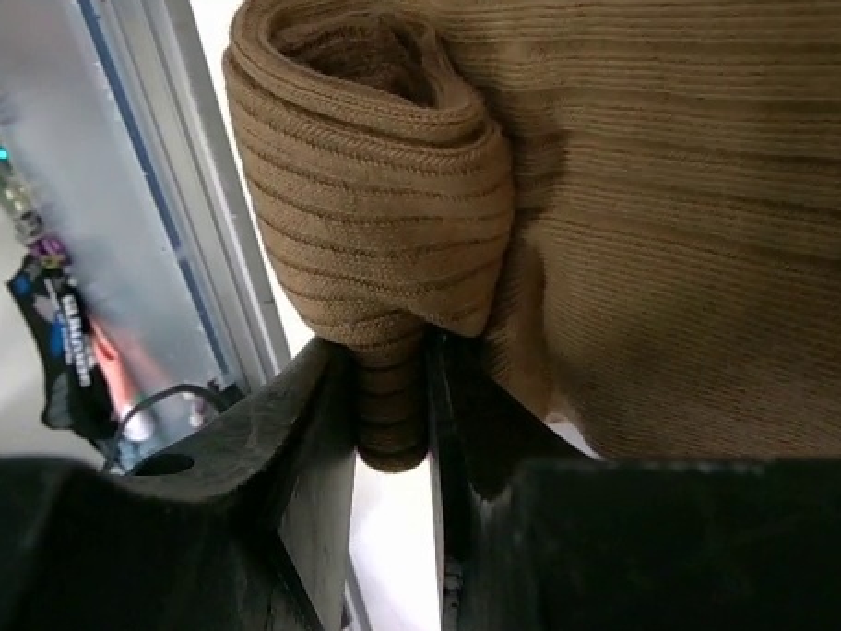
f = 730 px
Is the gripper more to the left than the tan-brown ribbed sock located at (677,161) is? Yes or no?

yes

